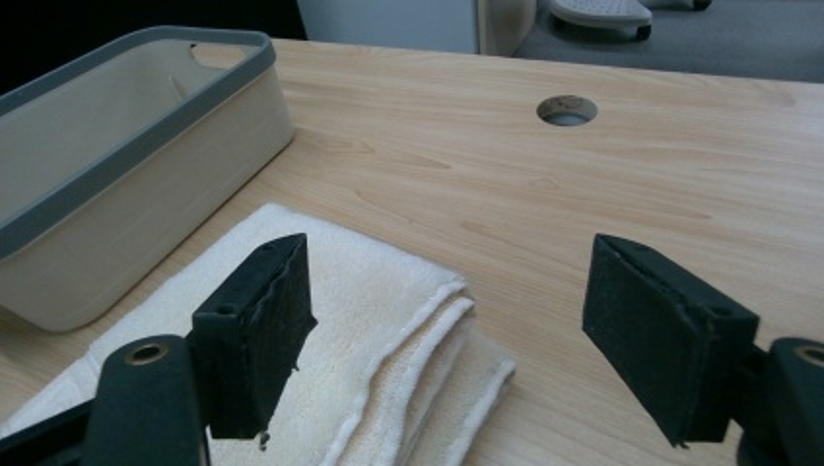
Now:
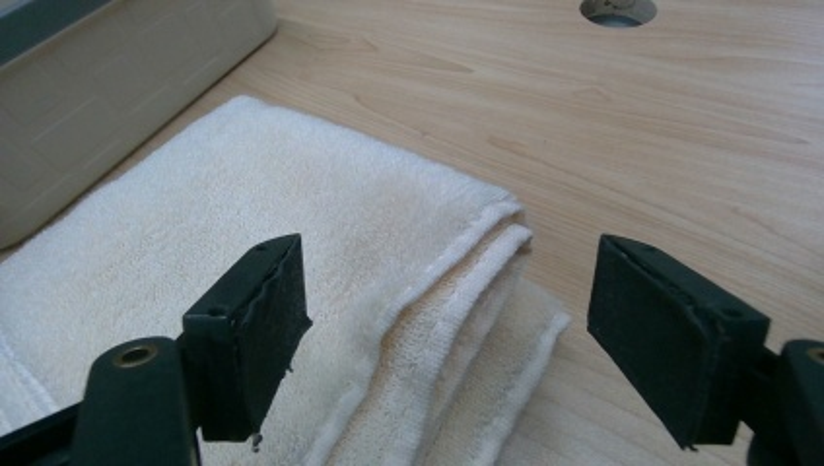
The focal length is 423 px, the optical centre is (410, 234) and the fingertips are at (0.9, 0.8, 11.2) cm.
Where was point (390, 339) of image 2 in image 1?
[376, 381]
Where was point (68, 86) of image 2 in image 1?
[141, 200]
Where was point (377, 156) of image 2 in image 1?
[368, 251]
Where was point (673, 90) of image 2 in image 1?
[607, 177]
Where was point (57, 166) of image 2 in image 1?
[127, 259]
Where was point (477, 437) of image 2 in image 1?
[442, 454]
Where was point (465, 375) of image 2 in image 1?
[431, 406]
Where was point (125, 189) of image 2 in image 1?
[189, 279]
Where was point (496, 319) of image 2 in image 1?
[452, 365]
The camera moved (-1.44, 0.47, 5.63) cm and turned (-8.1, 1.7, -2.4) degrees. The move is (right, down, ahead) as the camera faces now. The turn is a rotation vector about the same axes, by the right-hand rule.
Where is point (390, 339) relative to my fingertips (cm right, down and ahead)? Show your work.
In image 1: (376, 381)
Lens distortion: small
Corrected for the turn = (376, 381) rotated by (8.1, -1.7, 2.4) degrees = (360, 315)
Disparity in x = 360 - 390 = -30 px
Pixels from centre = 360 - 410 = -50 px
Depth = (focal length * move right - pixels from centre * move ahead) / disparity = (423 * (-1.44) - (-50) * 5.63) / (-30) = (-609.12 - (-281.5)) / (-30) = -327.62 / (-30) = 10.9 cm
Right of the camera = (x - centre x) * depth / focal length = (390 - 410) * 10.9 / 423 = -0.5 cm
Down from the camera = (y - centre y) * depth / focal length = (339 - 234) * 10.9 / 423 = 2.7 cm
Offset = (right, down, depth) - fingertips = (-0.5, 2.7, 10.9) - (0.9, 0.8, 11.2) = (-1.4, 1.9, -0.3) cm
Would closing now pinch that exact spot? maybe
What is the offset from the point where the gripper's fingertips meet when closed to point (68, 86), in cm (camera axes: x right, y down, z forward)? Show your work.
In image 1: (141, 200)
Lens distortion: small
Corrected for the turn = (141, 200) rotated by (8.1, -1.7, 2.4) degrees = (119, 125)
Disparity in x = 119 - 68 = 51 px
Pixels from centre = 119 - 410 = -291 px
Depth = (focal length * move right - pixels from centre * move ahead) / disparity = (423 * (-1.44) - (-291) * 5.63) / 51 = (-609.12 - (-1638.33)) / 51 = 1029.21 / 51 = 20.2 cm
Right of the camera: about -16.5 cm
Down from the camera: about -7.1 cm
Offset = (right, down, depth) - fingertips = (-16.5, -7.1, 20.2) - (0.9, 0.8, 11.2) = (-17.4, -7.9, 9.0) cm
Would closing now pinch that exact spot? no
